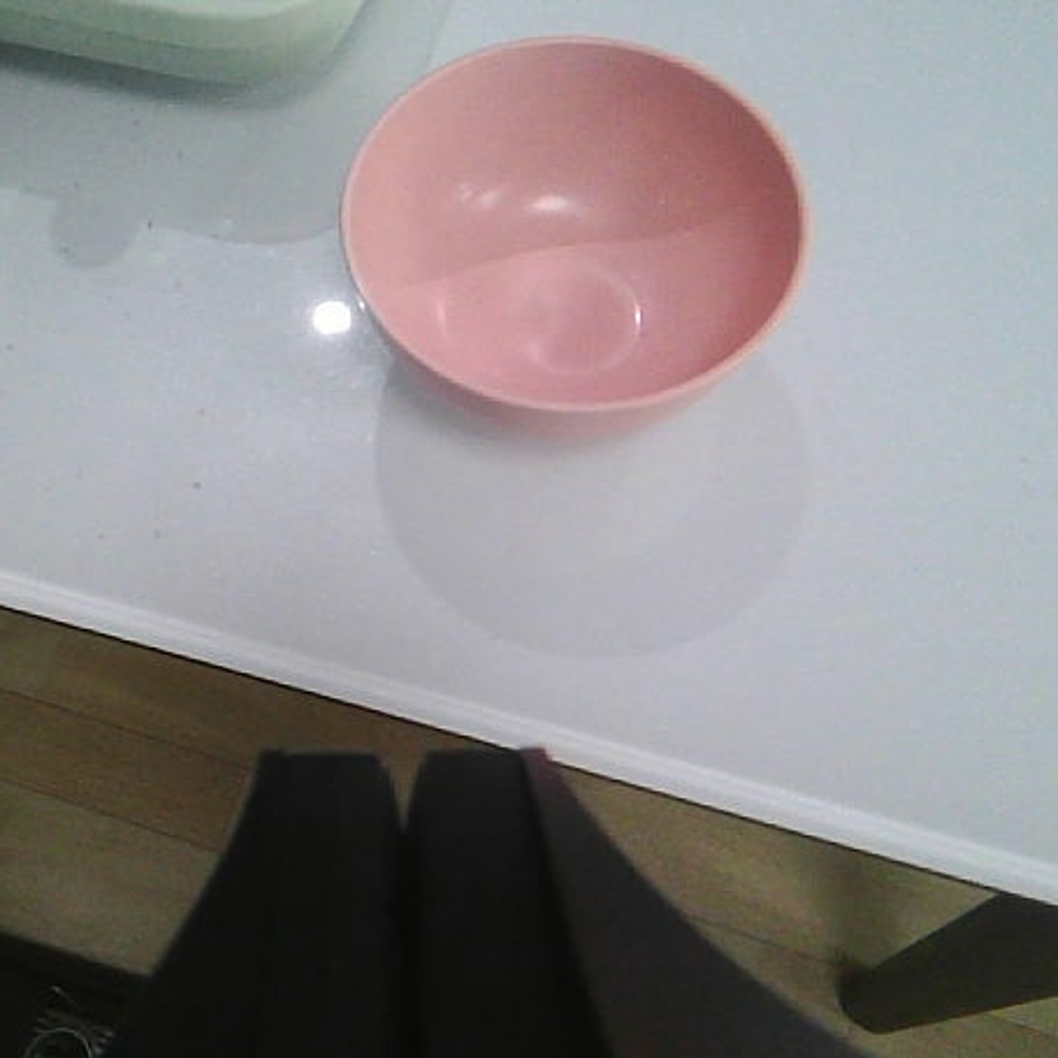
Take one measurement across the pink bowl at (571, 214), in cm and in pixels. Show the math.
Actual size ≈ 13.3 cm
Opposite edges: (342, 223), (803, 223)
Apparent size = 803 − 342 = 461 px
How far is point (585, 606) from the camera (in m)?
0.343
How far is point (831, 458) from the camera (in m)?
0.360
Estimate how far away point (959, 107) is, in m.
0.415
